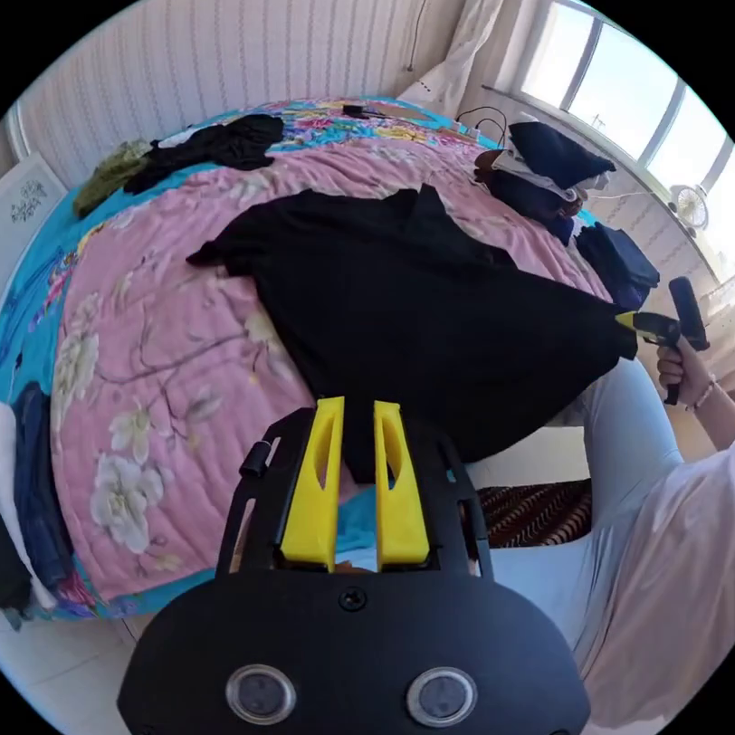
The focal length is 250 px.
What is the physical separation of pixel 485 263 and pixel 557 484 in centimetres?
46.6

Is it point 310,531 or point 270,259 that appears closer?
point 310,531

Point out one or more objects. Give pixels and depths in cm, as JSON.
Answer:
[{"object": "black short-sleeve shirt", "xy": [414, 309], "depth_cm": 32.7}]

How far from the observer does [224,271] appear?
1.055 ft

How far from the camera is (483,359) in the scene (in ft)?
1.03

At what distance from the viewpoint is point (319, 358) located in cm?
27.9

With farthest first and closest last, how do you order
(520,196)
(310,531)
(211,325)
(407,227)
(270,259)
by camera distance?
(520,196) > (407,227) > (270,259) > (211,325) > (310,531)

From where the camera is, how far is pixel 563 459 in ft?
2.72

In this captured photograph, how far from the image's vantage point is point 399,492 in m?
0.07

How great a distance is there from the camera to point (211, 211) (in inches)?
15.37

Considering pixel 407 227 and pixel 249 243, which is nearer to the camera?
pixel 249 243

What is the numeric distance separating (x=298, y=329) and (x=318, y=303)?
0.04 metres

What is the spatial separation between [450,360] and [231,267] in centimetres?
32.0

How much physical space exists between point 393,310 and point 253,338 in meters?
0.17

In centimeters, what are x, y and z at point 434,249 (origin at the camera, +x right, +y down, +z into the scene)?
(10.9, -19.3, 38.7)

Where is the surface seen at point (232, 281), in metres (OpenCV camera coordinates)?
(-0.183, -0.123, 0.314)

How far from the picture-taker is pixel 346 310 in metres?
0.31

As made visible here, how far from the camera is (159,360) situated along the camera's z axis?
24.5cm
